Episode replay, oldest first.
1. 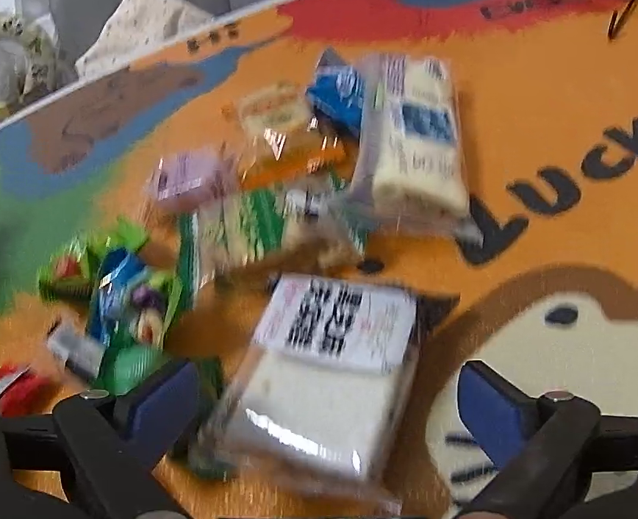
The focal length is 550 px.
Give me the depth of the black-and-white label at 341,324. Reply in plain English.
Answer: Approximately 148 millimeters.
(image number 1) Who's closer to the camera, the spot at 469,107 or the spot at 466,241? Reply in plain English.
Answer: The spot at 466,241 is closest.
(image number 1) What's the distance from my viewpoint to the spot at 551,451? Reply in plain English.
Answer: Roughly 74 millimeters from the viewpoint.
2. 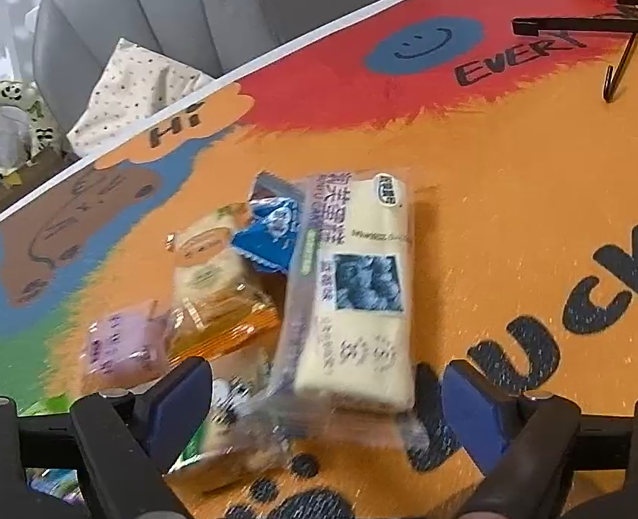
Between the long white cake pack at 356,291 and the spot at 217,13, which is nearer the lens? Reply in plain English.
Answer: The long white cake pack at 356,291, I think.
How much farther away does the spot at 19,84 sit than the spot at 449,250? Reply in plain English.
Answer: The spot at 19,84 is farther by 1176 millimeters.
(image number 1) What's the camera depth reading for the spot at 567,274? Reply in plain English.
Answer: The spot at 567,274 sits about 197 millimeters away.
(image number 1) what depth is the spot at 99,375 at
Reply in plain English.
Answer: It's about 192 millimeters away.
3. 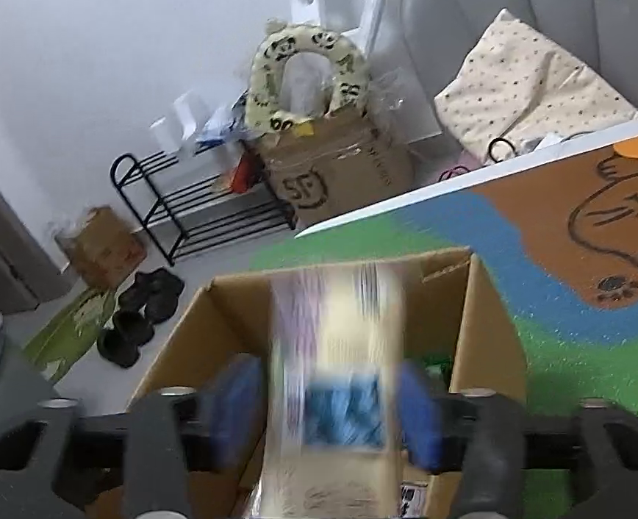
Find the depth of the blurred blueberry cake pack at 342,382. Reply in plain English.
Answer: It's roughly 134 millimeters from the lens.
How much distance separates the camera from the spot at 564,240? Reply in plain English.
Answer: I'd estimate 358 millimeters.
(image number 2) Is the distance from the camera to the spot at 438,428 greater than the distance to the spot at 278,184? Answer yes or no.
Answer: No.
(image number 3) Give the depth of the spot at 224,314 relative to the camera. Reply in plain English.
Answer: Roughly 314 millimeters.
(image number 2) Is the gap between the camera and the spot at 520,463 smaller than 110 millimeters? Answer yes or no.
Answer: Yes.
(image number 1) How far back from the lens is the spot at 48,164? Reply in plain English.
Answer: 396 millimeters.
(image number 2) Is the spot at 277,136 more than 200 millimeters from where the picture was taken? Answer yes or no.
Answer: Yes.
